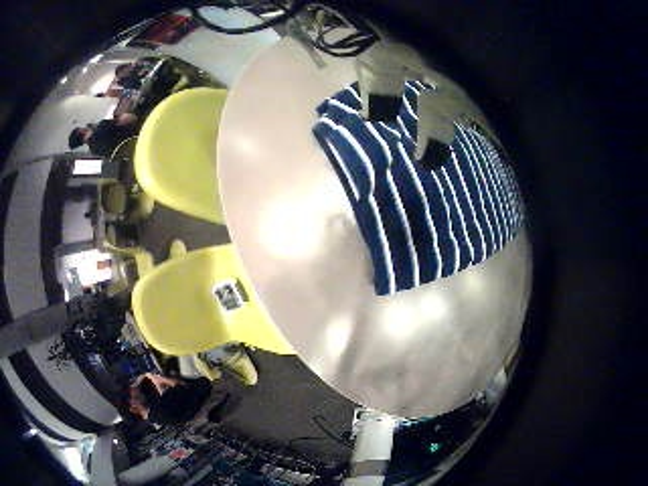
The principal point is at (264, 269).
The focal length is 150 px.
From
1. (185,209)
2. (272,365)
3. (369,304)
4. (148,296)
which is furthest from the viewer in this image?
(272,365)

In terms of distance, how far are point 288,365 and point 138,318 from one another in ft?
3.929

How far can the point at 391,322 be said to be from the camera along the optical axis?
13.7 centimetres

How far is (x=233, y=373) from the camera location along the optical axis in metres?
1.324

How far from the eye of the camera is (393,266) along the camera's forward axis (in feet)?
0.400

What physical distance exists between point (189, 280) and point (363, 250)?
0.669m

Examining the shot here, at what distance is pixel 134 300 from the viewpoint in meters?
0.481

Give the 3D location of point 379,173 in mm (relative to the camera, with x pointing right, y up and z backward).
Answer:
(117, 97, -111)

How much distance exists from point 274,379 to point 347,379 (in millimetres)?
1466

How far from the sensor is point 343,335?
17.1 centimetres

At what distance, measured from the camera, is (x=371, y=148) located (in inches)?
4.22

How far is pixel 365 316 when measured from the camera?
0.153m

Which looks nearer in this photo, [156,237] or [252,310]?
[252,310]

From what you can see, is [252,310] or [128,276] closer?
[252,310]

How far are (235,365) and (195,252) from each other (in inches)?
47.38

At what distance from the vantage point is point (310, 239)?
172 mm

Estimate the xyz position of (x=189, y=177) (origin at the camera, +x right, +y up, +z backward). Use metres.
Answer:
(-0.180, 0.226, -0.311)

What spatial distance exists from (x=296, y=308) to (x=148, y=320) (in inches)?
24.06

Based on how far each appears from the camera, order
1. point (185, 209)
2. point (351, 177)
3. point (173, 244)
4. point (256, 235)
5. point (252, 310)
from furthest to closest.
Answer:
point (173, 244) → point (252, 310) → point (185, 209) → point (256, 235) → point (351, 177)

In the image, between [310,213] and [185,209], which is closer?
[310,213]

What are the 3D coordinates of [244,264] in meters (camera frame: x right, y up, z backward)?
(-0.029, 0.008, -0.230)

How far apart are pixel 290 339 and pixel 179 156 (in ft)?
1.510

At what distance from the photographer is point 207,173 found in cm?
34.1
